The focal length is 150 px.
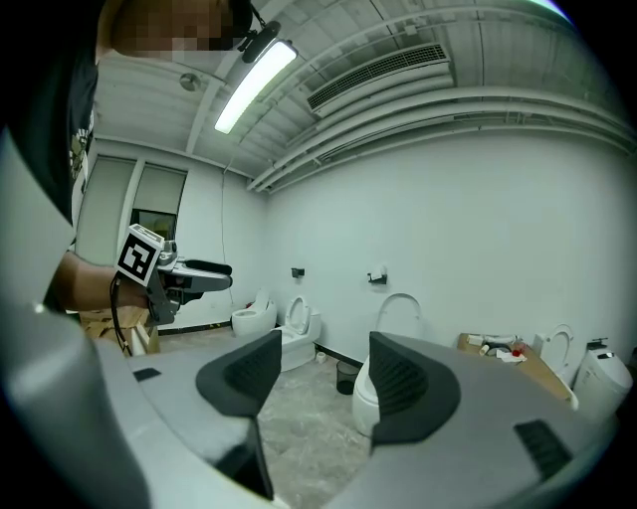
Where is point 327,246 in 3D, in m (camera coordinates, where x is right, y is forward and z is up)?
(0.102, 1.917, 0.144)

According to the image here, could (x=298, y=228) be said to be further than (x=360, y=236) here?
Yes

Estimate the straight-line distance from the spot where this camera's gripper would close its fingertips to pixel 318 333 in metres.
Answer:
1.832

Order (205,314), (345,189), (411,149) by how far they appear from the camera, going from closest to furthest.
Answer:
(411,149), (345,189), (205,314)

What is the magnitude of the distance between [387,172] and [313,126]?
110.0 cm

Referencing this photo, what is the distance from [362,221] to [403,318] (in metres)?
1.067

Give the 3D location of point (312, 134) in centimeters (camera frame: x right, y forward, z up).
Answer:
(-10.0, 158.1, 154.0)

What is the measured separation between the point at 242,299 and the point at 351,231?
232.6 centimetres

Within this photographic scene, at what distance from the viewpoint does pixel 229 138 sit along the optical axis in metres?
1.686

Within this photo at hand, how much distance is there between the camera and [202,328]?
2.001 metres

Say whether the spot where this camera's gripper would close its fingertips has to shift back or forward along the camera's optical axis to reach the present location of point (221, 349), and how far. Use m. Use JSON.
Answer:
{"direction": "back", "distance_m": 0.038}

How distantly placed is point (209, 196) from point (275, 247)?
1.484 meters

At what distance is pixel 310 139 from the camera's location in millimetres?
1507

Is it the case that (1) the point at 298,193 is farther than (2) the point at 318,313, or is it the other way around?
(1) the point at 298,193

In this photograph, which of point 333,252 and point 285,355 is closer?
point 285,355

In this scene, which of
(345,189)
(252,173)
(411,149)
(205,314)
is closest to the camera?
(411,149)

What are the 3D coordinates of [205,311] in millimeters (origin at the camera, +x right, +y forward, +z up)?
(-1915, 2088, -911)

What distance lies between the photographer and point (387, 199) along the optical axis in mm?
1442

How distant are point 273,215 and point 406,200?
2337mm

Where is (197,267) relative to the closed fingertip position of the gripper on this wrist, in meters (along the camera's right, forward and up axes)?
(-0.237, 0.145, 0.032)

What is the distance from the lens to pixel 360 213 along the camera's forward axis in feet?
5.376

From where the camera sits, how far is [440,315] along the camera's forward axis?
1060 mm

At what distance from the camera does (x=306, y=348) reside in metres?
1.633

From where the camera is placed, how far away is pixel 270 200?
2.943m

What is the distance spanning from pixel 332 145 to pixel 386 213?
1013 millimetres

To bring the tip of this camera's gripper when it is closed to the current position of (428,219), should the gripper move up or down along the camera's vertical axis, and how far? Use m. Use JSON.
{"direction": "up", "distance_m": 0.402}

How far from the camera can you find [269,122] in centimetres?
153.0
